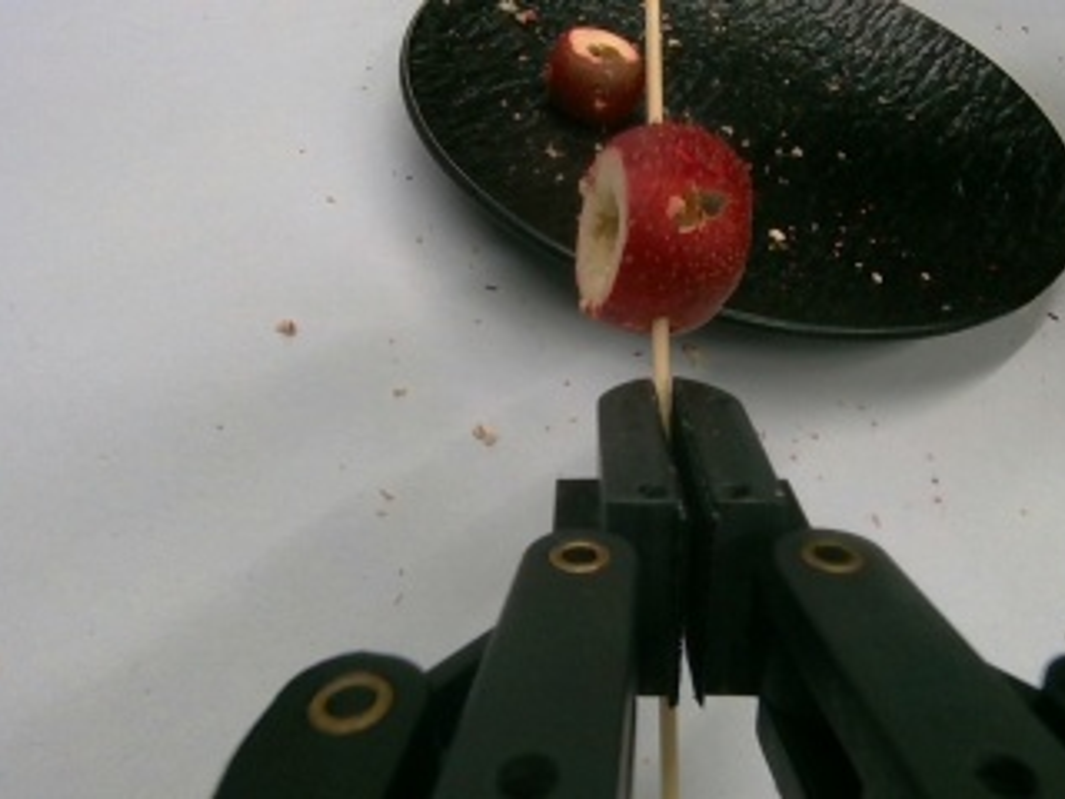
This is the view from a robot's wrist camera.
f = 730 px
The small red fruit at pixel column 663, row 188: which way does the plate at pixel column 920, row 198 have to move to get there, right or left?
left

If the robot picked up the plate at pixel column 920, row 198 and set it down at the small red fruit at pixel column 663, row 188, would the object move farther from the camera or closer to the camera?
closer

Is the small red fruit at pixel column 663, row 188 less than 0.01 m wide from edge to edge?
no

